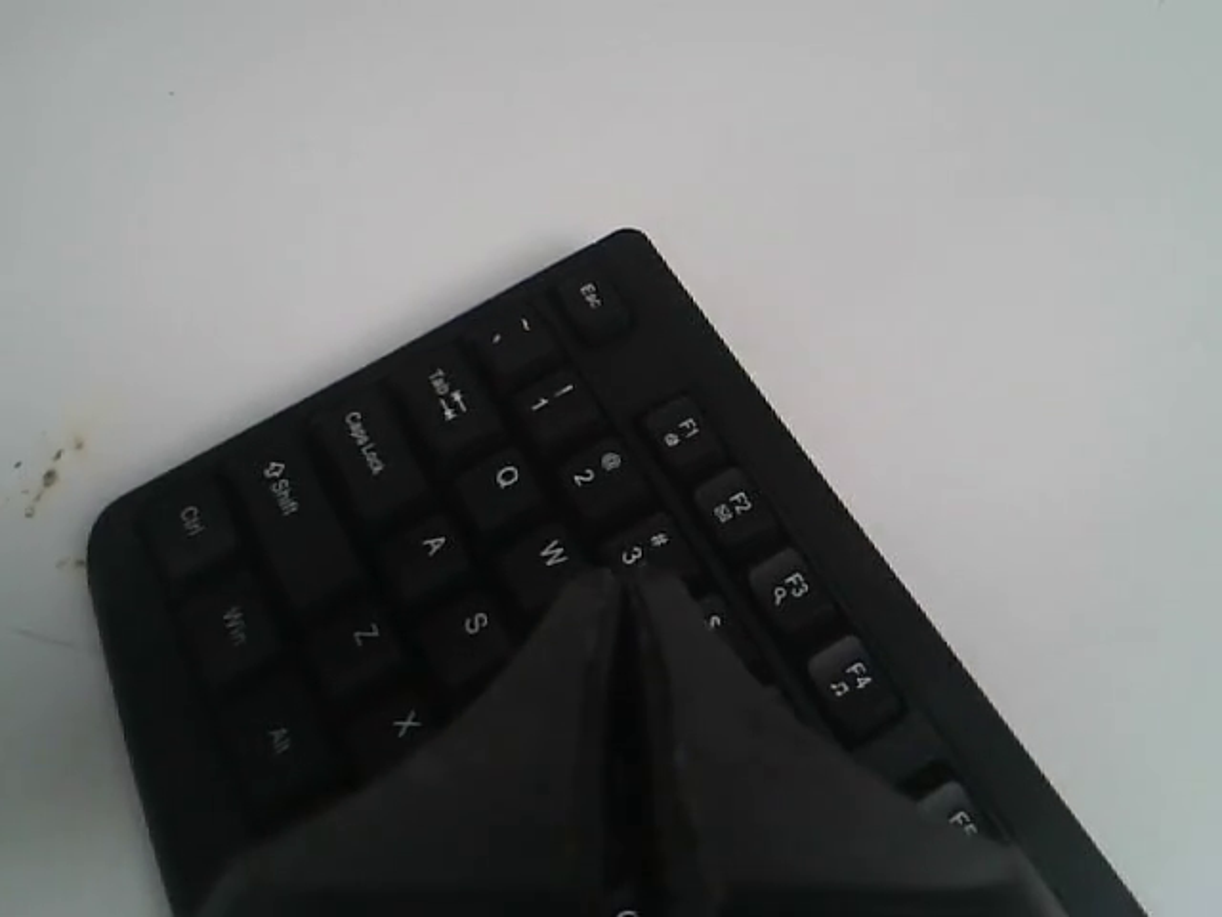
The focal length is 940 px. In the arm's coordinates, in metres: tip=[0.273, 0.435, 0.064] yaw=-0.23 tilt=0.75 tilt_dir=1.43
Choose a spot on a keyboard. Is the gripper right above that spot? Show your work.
Keyboard: at (312, 593)
Spot straight below the gripper: (637, 732)
Gap right in the picture: about -0.064 m
Gap up in the picture: about 0.024 m
Picture right, in the arm's axes = (cos(yaw), sin(yaw)) = (cos(-0.23), sin(-0.23)) = (0.974, -0.228)
Picture up, in the arm's axes = (-sin(yaw), cos(yaw)) = (0.228, 0.974)
Move = gap right * picture right + gap up * picture up = -0.064 * (0.974, -0.228) + 0.024 * (0.228, 0.974) = (-0.057, 0.038) m
Target = tip + move = (0.273, 0.435) + (-0.057, 0.038) = (0.216, 0.473) m
Length of the move = sqrt((-0.057)^2 + 0.038^2) = 0.069 m
Lined up (within 0.02 m)? 0.069 >= 0.02, so no
